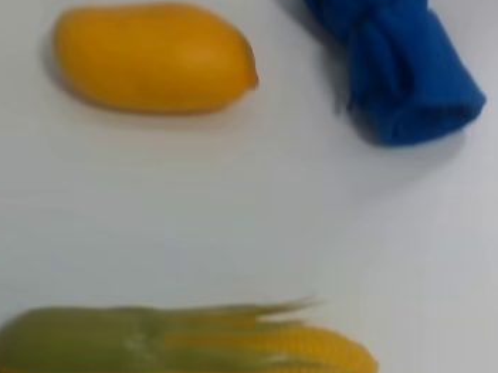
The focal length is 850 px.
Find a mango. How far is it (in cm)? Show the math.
Position in the image: (153, 58)
Edges: (54, 58), (253, 58)
Size in pixels = 253 - 54 = 199 px
Actual size ~ 11.5 cm
Depth = focal length * actual size / size in pixels = 850 * 11.5 / 199 = 49.1 cm
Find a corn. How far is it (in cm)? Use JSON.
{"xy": [172, 356], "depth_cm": 40.8}
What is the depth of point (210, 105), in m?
0.502
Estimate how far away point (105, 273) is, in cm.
46.8
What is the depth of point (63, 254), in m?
0.472
